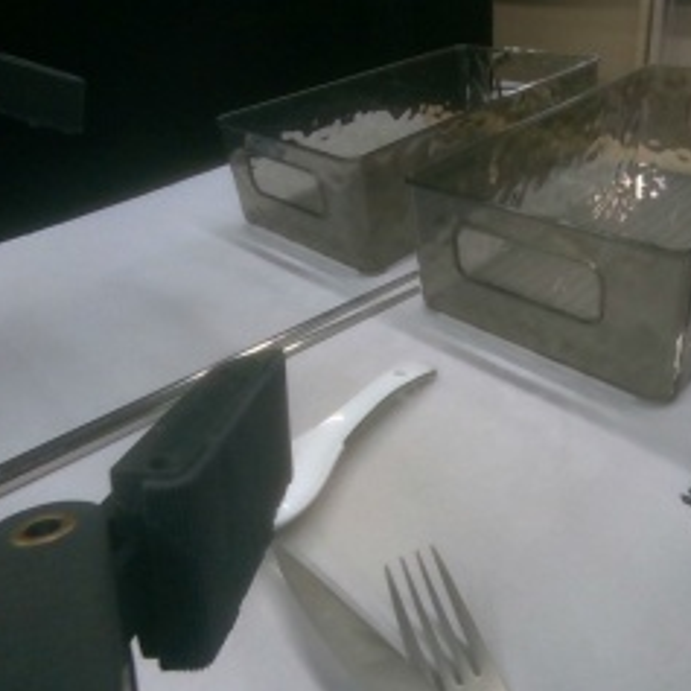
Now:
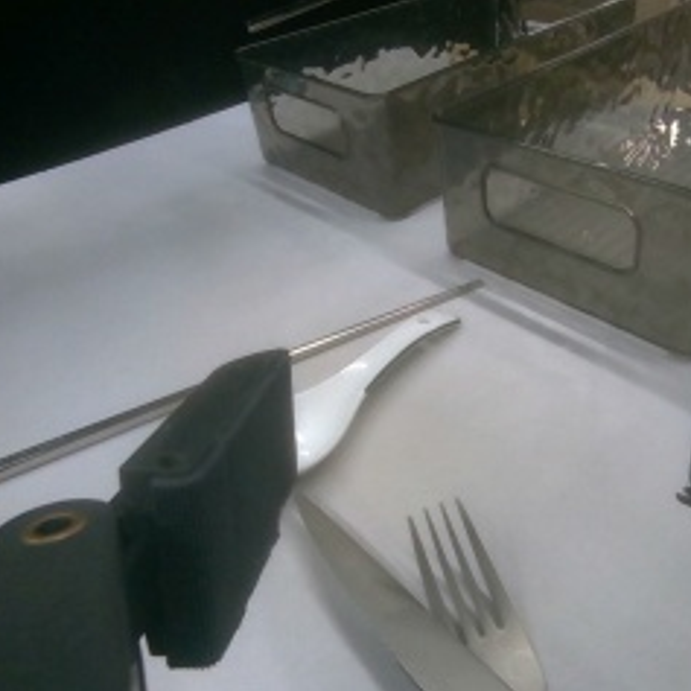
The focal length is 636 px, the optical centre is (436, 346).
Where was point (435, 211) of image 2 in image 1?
[411, 266]
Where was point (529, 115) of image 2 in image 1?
[498, 173]
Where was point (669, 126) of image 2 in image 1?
[634, 181]
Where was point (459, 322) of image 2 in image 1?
[434, 373]
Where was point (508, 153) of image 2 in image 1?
[477, 211]
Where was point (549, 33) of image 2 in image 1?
[516, 97]
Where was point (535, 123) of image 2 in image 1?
[504, 182]
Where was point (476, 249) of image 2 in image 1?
[451, 302]
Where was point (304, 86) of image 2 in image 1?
[283, 150]
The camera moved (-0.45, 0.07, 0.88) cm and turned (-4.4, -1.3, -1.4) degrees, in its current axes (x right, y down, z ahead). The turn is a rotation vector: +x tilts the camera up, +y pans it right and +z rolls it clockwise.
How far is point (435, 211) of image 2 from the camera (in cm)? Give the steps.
Match in image 1: (411, 266)
Lens distortion: small
Without the rotation = (411, 266) rotated by (4.4, 1.3, 1.4) degrees = (428, 215)
Shift in x = 428 - 435 = -7 px, too small to triangulate
Depth by eye ≈ 39.0 cm
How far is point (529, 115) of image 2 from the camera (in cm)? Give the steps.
Match in image 1: (498, 173)
Lens distortion: small
Without the rotation = (498, 173) rotated by (4.4, 1.3, 1.4) degrees = (519, 121)
Shift in x = 519 - 529 = -10 px
Pixels from centre = 519 - 436 = 83 px
Depth = (focal length × move right - pixels from centre × move ahead) / shift = (636 × (-0.45) - 83 × 0.88) / (-10) = (-286.2 - 73.04) / (-10) = -359.24 / (-10) = 35.9 cm
